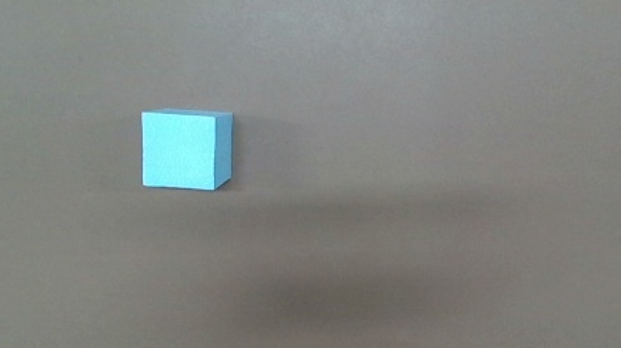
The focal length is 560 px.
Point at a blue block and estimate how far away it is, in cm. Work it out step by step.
Location: (184, 143)
Endpoints: (143, 149), (231, 149)
Apparent size = 231 - 143 = 88 px
Actual size: about 7.3 cm
Distance from the camera = focal length * actual size / apparent size = 560 * 7.3 / 88 = 46.5 cm
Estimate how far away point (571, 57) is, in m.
0.481
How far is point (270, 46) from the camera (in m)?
0.478
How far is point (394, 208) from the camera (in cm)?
51.5
